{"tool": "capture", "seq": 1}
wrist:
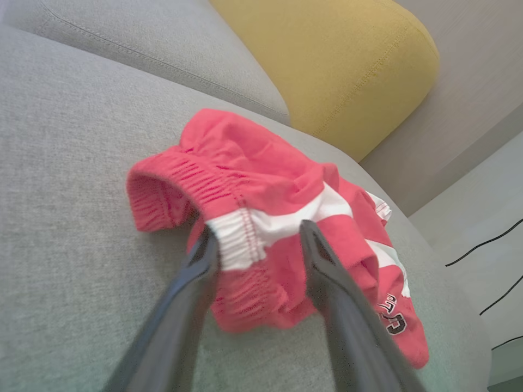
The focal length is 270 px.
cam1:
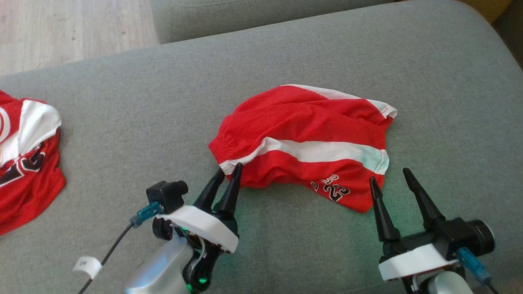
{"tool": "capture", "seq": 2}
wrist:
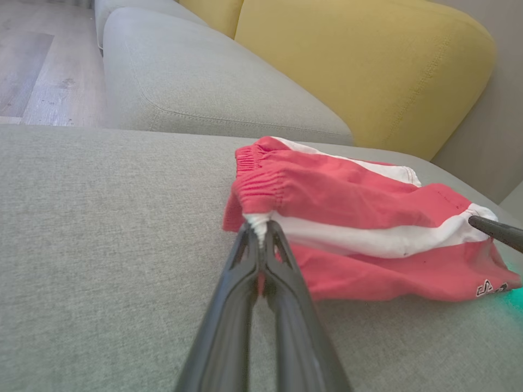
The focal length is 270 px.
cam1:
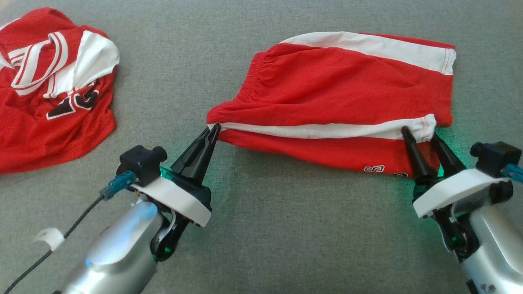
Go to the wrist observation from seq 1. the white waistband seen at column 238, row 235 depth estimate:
101 mm.
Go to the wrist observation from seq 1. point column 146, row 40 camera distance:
439 mm.
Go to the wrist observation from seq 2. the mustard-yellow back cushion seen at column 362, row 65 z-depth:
767 mm.
